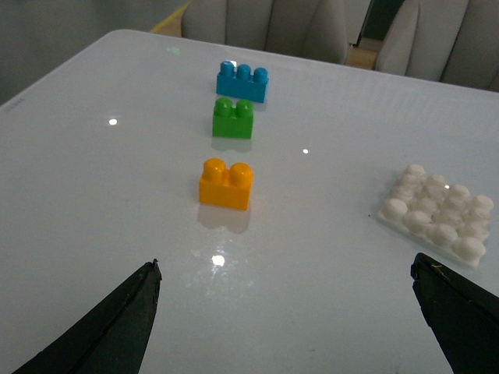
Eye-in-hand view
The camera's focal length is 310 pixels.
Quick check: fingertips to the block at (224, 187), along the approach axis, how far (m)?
Still 0.248 m.
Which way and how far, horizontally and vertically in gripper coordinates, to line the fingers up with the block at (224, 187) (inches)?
Move 1.5 in to the left and 4.4 in down.
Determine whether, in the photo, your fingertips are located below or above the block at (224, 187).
In the photo, the fingertips are below the block at (224, 187).
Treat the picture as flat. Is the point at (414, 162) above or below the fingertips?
The point at (414, 162) appears above the fingertips in the picture.
